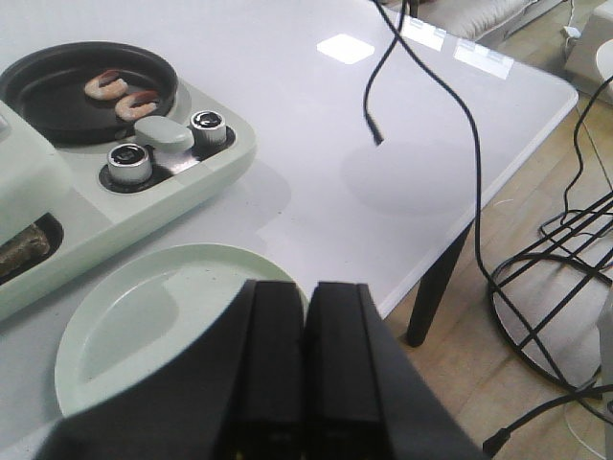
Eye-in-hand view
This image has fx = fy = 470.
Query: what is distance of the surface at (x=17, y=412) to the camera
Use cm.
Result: 31.7cm
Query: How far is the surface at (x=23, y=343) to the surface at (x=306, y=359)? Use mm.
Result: 343mm
